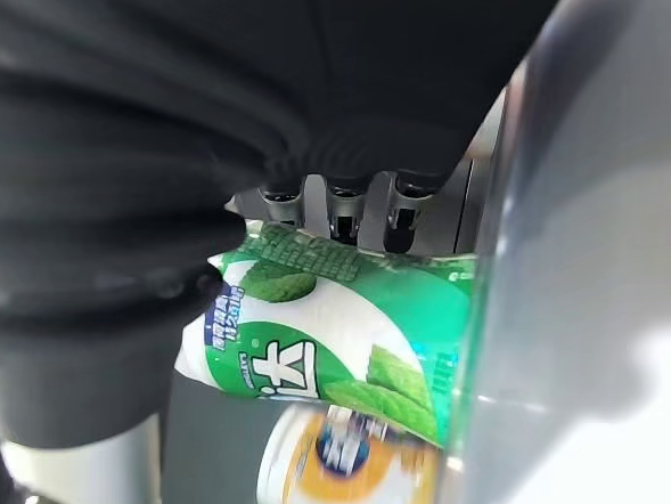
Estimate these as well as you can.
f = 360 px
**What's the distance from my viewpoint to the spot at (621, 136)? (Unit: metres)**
Around 0.101 metres.

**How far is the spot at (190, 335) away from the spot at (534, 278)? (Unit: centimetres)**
Around 10.4 centimetres.

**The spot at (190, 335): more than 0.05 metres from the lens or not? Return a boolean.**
True

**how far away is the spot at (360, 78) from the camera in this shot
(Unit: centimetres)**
Around 6.4 centimetres.

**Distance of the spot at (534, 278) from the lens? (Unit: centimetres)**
Around 11.1 centimetres.

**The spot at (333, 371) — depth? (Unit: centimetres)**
Around 9.7 centimetres.

